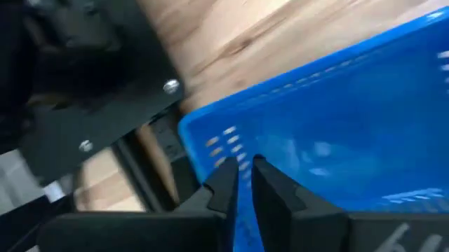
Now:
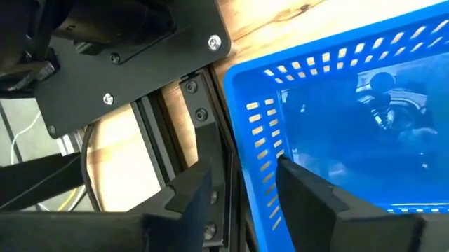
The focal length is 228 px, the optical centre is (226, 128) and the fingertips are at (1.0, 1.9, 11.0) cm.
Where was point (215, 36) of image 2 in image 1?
[169, 82]
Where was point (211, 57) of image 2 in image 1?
[171, 99]
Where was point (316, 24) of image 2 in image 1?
[258, 56]
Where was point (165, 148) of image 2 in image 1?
[146, 183]
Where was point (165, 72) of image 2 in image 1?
[132, 117]
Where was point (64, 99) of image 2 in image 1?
[46, 151]
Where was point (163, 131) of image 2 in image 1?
[141, 166]
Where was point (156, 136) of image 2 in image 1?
[135, 172]
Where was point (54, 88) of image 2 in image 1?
[34, 141]
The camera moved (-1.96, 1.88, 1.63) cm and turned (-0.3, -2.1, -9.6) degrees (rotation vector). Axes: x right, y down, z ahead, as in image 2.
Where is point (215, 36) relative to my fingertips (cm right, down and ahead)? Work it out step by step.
Same point in image 1: (169, 82)
Lens distortion: small
Without the rotation = (169, 82) rotated by (0.3, 2.1, 9.6) degrees = (186, 73)
Parallax in y = 73 - 36 = 37 px
Pixels from centre = 73 - 128 = -55 px
Depth = (focal length × move down - pixels from centre × move ahead) / parallax = (228 × 1.88 - (-55) × 1.63) / 37 = (428.64 - (-89.65)) / 37 = 518.29 / 37 = 14.0 cm
Right of the camera = (x - centre x) × depth / focal length = (215 - 226) × 14.0 / 228 = -0.7 cm
Down from the camera = (y - centre y) × depth / focal length = (36 - 128) × 14.0 / 228 = -5.6 cm
From the fingertips = (right, down, depth) - fingertips = (-0.7, -5.6, 14.0) - (1.0, 1.9, 11.0) = (-1.7, -7.5, 3.0) cm
If I closed now, would that point be between the fingertips? no
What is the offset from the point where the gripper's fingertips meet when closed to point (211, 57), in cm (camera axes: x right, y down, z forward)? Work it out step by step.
Same point in image 1: (171, 99)
Lens distortion: small
Without the rotation = (171, 99) rotated by (0.3, 2.1, 9.6) degrees = (185, 90)
Parallax in y = 90 - 57 = 33 px
Pixels from centre = 90 - 128 = -38 px
Depth = (focal length × move down - pixels from centre × move ahead) / parallax = (228 × 1.88 - (-38) × 1.63) / 33 = (428.64 - (-61.94)) / 33 = 490.58 / 33 = 14.9 cm
Right of the camera = (x - centre x) × depth / focal length = (211 - 226) × 14.9 / 228 = -1.0 cm
Down from the camera = (y - centre y) × depth / focal length = (57 - 128) × 14.9 / 228 = -4.6 cm
From the fingertips = (right, down, depth) - fingertips = (-1.0, -4.6, 14.9) - (1.0, 1.9, 11.0) = (-2.0, -6.5, 3.9) cm
If I closed now, would that point be between the fingertips? no
